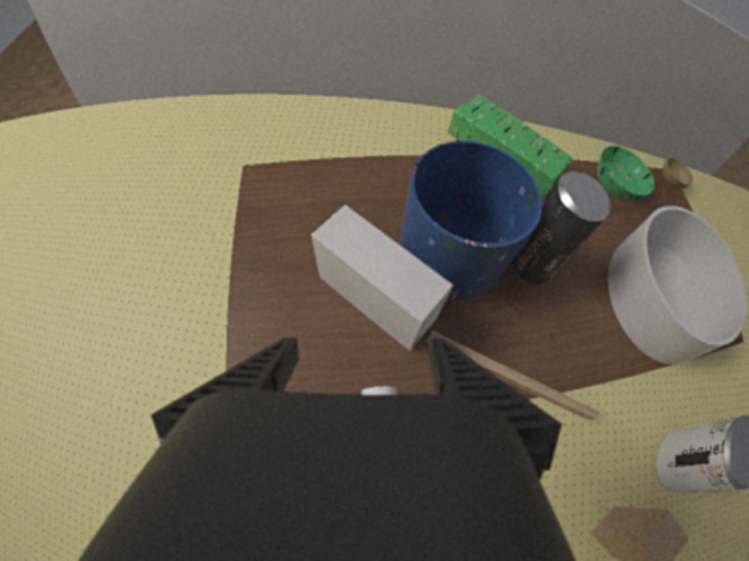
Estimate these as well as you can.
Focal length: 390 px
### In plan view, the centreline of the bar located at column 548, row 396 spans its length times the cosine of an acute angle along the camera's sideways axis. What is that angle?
29 deg.

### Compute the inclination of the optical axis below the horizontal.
65 deg.

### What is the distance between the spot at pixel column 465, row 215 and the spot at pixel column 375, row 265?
17 cm.

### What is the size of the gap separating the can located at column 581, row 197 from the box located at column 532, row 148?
7 cm.

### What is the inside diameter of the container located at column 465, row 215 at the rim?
11 cm.

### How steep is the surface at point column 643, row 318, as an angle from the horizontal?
90 deg.

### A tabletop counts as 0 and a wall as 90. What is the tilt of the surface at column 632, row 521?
90 deg.

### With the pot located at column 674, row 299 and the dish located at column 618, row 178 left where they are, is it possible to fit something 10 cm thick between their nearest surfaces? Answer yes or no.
No.

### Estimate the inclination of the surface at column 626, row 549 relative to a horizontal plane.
90 deg.

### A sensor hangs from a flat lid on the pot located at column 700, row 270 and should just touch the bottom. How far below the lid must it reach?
7 cm.

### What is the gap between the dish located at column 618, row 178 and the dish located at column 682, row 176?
6 cm.

